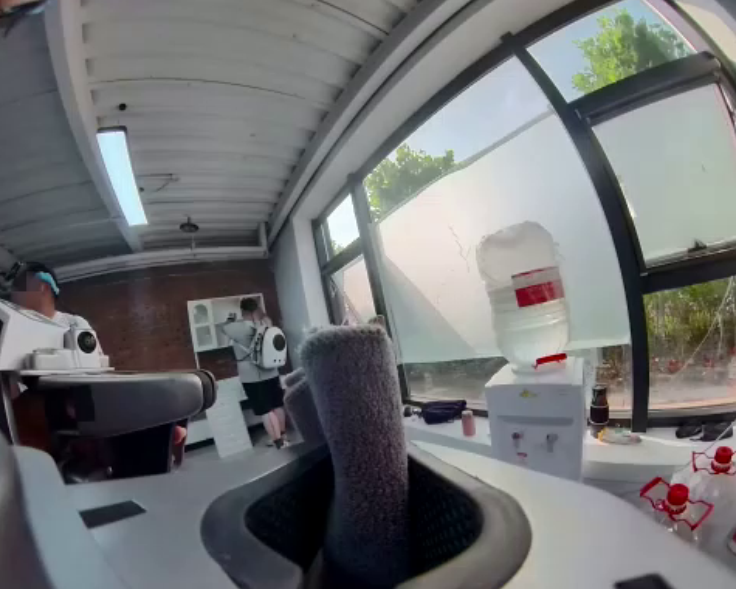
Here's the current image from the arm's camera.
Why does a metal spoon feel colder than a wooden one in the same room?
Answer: Metal conducts heat away from your hand faster than wood does, so it feels colder even at the same temperature.
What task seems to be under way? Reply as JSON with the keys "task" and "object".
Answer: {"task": "handling a rolled cloth with a gripper", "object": "grey fuzzy cloth roll"}
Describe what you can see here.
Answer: A fuzzy grey roll rises from a dark holder-like shape in the foreground, with a water dispenser beside large windows on the right and two people on the left, one of them wearing a white backpack-like device.
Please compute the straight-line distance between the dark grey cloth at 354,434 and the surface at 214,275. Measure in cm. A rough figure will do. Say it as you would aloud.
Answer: three hundred fifty-nine centimetres
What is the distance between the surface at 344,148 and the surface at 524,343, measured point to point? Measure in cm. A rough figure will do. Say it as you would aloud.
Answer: one hundred ninety-six centimetres
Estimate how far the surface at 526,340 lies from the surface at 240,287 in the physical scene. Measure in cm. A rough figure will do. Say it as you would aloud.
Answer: three hundred thirty-eight centimetres
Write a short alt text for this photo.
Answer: A rolled grey cloth stands upright at a gripper in a bright room with a water dispenser by the windows.
